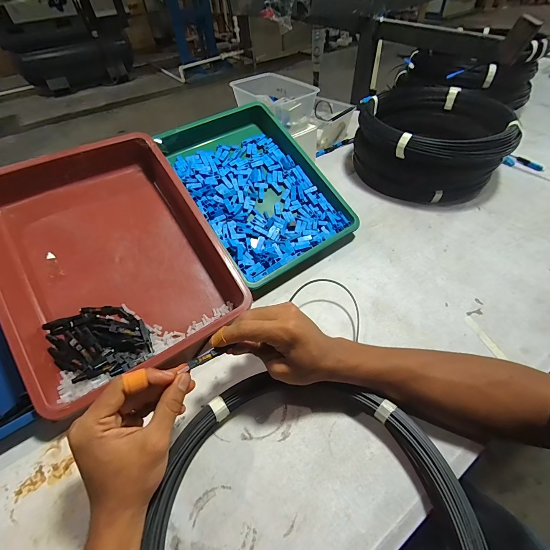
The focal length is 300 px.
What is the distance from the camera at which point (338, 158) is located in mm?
701

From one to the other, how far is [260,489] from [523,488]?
0.927m

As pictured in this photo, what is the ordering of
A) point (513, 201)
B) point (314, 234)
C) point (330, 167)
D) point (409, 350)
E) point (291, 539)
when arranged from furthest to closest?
1. point (330, 167)
2. point (513, 201)
3. point (314, 234)
4. point (409, 350)
5. point (291, 539)

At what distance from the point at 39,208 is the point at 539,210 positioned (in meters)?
0.841

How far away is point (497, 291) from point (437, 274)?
7.9 centimetres

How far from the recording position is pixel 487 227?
20.35 inches

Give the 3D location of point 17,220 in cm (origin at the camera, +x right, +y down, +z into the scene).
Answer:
(-37.7, -8.0, 43.4)

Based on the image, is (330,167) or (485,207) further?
(330,167)

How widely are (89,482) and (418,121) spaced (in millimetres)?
890

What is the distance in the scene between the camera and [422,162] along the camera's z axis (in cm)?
52.3

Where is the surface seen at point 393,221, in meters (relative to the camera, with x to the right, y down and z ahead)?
(0.217, -0.099, 0.544)

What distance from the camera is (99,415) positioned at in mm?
236

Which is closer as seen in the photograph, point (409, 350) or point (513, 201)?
point (409, 350)

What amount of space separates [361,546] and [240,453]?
13.3 cm

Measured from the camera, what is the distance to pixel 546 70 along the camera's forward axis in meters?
1.048

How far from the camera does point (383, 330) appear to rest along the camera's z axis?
40.3 cm

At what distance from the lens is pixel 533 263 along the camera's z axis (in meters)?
0.455

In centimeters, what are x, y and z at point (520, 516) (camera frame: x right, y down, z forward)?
(66.4, 65.4, 80.3)

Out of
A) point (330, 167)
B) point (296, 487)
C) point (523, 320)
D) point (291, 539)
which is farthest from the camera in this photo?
point (330, 167)

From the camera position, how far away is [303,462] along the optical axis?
30.6 cm

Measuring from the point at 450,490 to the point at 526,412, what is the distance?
0.325 ft

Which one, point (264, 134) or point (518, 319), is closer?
point (518, 319)

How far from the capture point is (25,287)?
39.4cm
